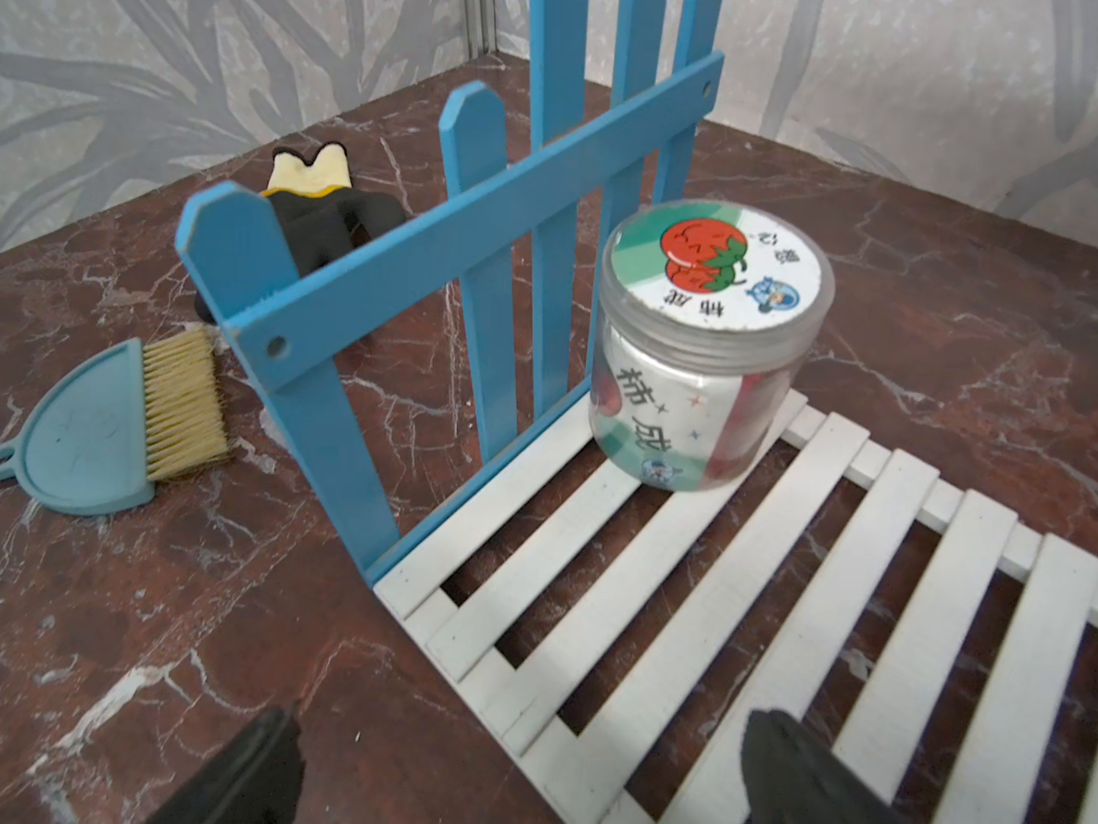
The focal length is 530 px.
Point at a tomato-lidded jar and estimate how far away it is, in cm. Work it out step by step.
Location: (718, 288)
Endpoints: (599, 304), (790, 382)
Apparent size = √((790 − 599)² + (382 − 304)²) = 206 px
Physical size ≈ 7.4 cm
Depth = focal length × physical size / apparent size = 530 × 7.4 / 206 = 19.0 cm
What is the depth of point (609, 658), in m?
0.207
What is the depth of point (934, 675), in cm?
19.0
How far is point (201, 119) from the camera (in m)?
0.527
